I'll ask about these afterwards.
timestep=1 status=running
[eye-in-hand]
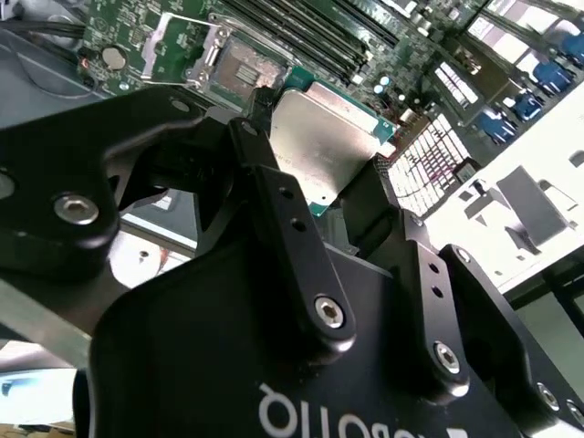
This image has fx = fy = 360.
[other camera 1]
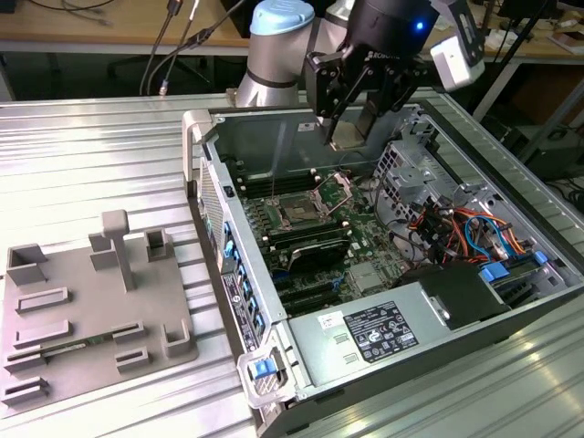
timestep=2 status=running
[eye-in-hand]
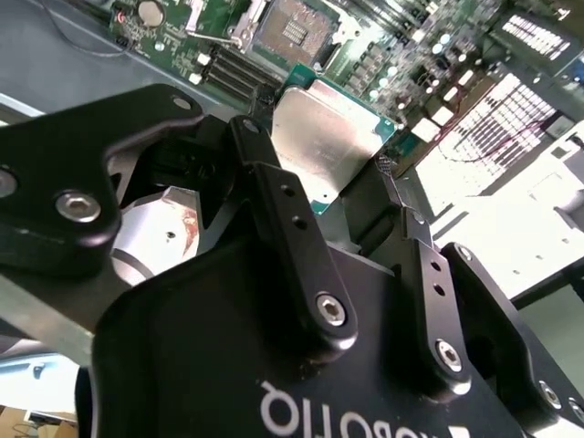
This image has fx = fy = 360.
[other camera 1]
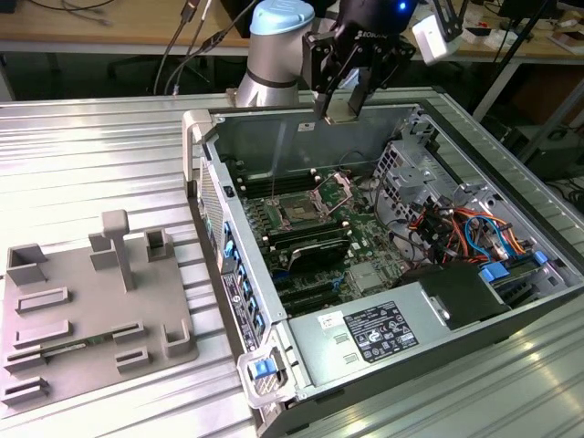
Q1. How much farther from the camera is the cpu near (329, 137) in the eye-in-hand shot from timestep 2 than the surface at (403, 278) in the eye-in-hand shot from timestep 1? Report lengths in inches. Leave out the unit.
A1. 1.8

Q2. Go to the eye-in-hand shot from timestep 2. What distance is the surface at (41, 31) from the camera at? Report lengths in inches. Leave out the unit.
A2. 12.1

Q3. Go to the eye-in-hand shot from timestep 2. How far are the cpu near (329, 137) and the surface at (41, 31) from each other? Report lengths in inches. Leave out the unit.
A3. 12.1

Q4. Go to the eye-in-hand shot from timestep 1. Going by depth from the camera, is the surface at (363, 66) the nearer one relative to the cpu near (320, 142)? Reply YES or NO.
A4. NO

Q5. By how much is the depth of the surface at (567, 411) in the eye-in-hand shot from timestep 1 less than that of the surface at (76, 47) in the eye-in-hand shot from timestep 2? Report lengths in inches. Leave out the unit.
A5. 9.0

